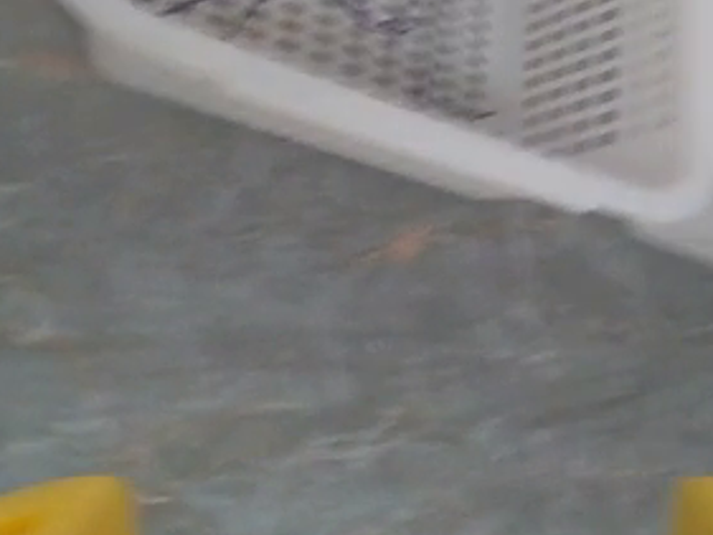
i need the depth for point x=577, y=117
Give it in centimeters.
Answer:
around 43.1 cm
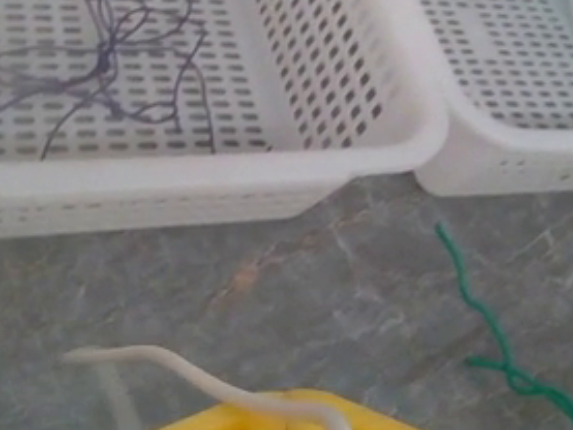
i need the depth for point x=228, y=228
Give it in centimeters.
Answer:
around 43.2 cm
